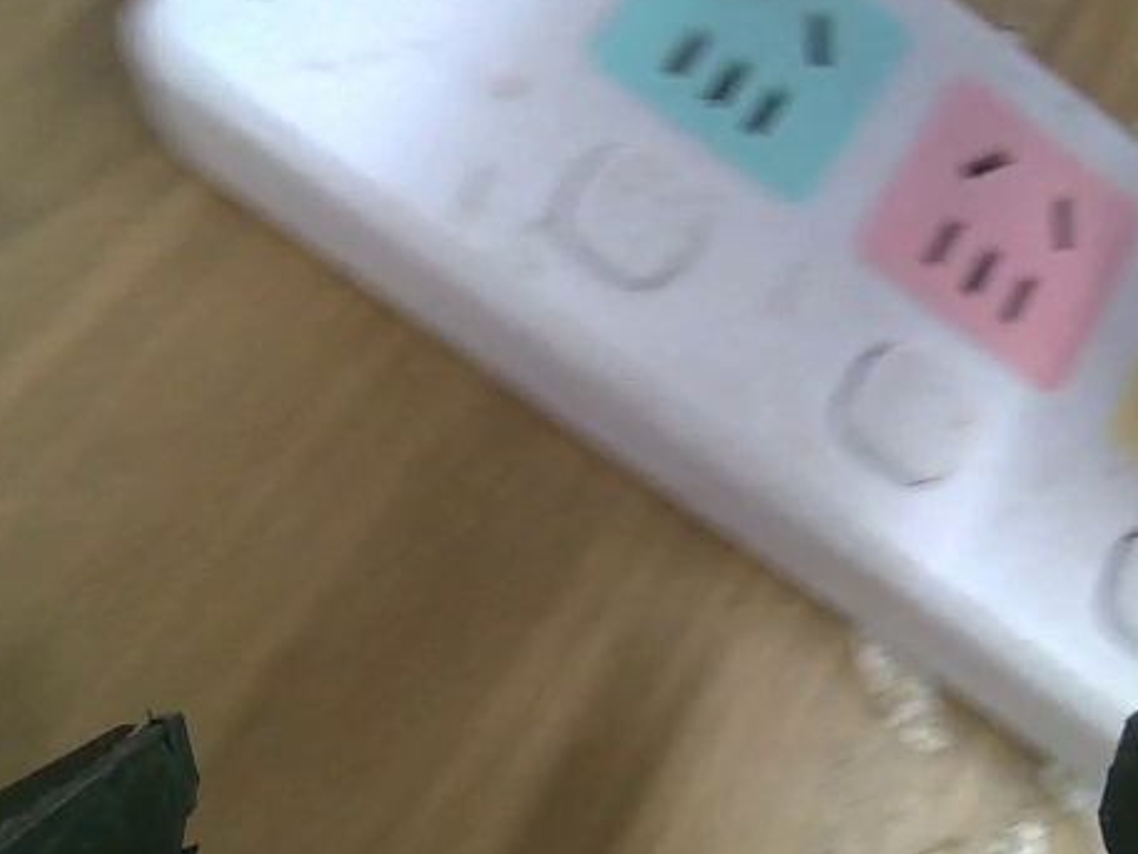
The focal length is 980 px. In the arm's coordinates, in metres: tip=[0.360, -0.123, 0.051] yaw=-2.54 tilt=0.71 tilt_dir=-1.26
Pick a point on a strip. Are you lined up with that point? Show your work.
Strip: pixel (778, 377)
Where the gripper would land if it went straight down: (573, 747)
Offset right in the image: about 0.020 m
Offset up in the image: about 0.045 m
Image right, in the arm's axes = (cos(yaw), sin(yaw)) = (cos(-2.54), sin(-2.54)) = (-0.824, -0.566)
Image up, in the arm's axes = (-sin(yaw), cos(yaw)) = (0.566, -0.824)
Move = offset right * image right + offset up * image up = 0.020 * (-0.824, -0.566) + 0.045 * (0.566, -0.824) = (0.009, -0.048) m
Goal = tip + move = (0.360, -0.123) + (0.009, -0.048) = (0.369, -0.171) m
Distance to move = sqrt(0.009^2 + (-0.048)^2) = 0.049 m
Lined up (within 0.02 m)? 0.049 >= 0.02, so no
